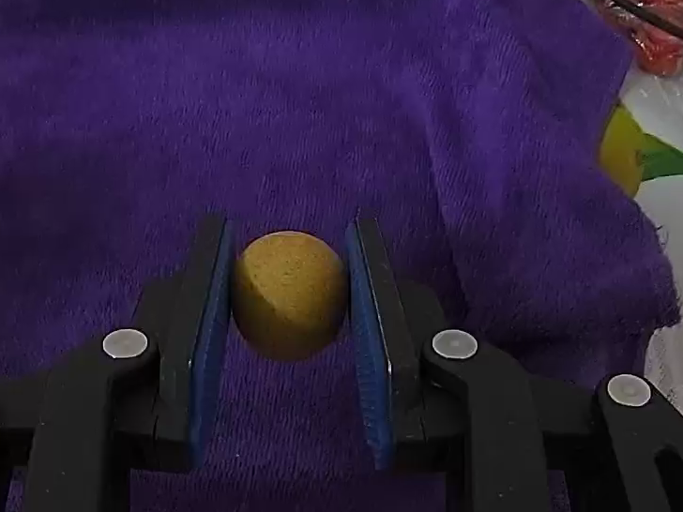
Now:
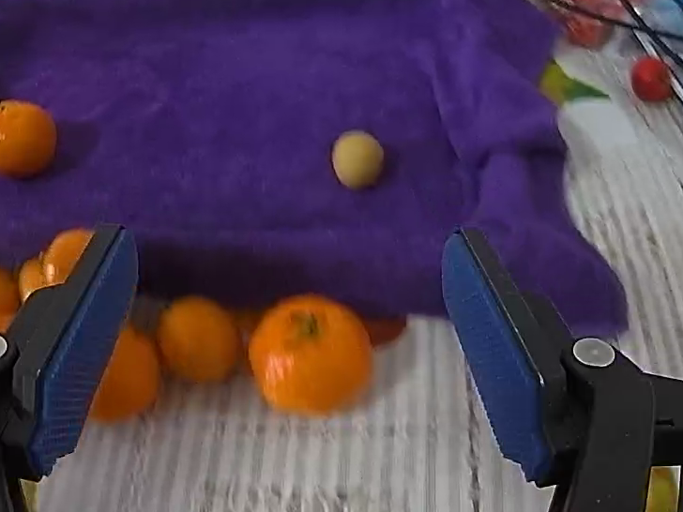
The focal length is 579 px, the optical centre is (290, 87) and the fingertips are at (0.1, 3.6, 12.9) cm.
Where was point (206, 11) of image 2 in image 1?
[86, 9]
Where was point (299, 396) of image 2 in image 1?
out of view
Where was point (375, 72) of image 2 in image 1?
[335, 120]
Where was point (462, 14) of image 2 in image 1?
[479, 24]
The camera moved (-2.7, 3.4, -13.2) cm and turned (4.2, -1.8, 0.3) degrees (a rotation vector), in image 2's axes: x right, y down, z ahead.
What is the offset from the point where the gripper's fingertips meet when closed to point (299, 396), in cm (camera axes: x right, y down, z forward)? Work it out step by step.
Match in image 1: out of view, so can't triangulate
Depth: about 17.7 cm
Right of the camera: about 0.3 cm
Down from the camera: about 10.5 cm
From the fingertips = (right, down, depth) - fingertips = (0.3, 10.5, 17.7) - (0.1, 3.6, 12.9) = (0.2, 6.9, 4.8) cm
Would the fingertips close on that exact spot? no
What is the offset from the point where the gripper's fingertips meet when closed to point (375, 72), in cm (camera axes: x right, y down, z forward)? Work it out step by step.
Match in image 1: (335, 120)
Lens distortion: small
Without the rotation = (335, 120) rotated by (-4.2, 1.8, -0.3) degrees = (354, 163)
Shift in y = 163 - 72 = 91 px
Pixels from centre = 163 - 87 = 76 px
Depth = (focal length * move down - pixels from centre * move ahead) / shift = (579 * 3.4 - 76 * (-13.2)) / 91 = (1968.6 - (-1003.2)) / 91 = 2971.8 / 91 = 32.7 cm
Right of the camera = (x - centre x) * depth / focal length = (375 - 290) * 32.7 / 579 = 4.8 cm
Down from the camera = (y - centre y) * depth / focal length = (72 - 87) * 32.7 / 579 = -0.8 cm
From the fingertips = (right, down, depth) - fingertips = (4.8, -0.8, 32.7) - (0.1, 3.6, 12.9) = (4.7, -4.4, 19.8) cm
Would the fingertips close on that exact spot? no
